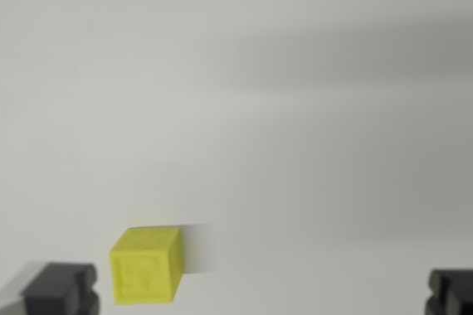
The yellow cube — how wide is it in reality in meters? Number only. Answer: 0.072
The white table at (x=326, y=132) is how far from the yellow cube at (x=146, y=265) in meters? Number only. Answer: 0.213
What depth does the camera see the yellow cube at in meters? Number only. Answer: 0.392
